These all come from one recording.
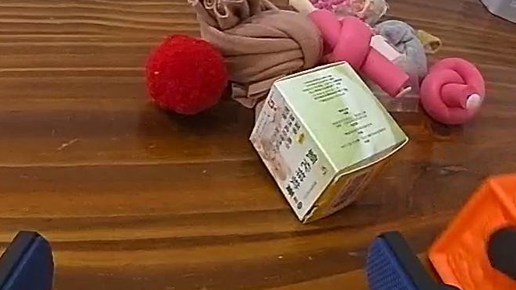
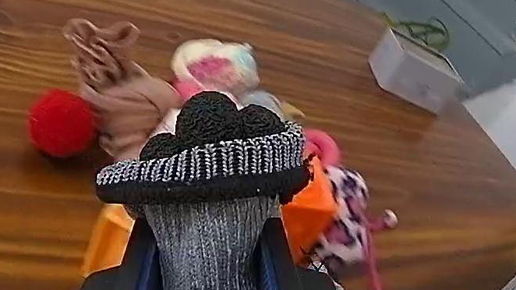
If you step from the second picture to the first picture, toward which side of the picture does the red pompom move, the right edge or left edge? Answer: right edge
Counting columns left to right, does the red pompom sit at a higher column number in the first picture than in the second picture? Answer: yes
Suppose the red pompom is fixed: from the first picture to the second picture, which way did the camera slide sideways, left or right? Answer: right
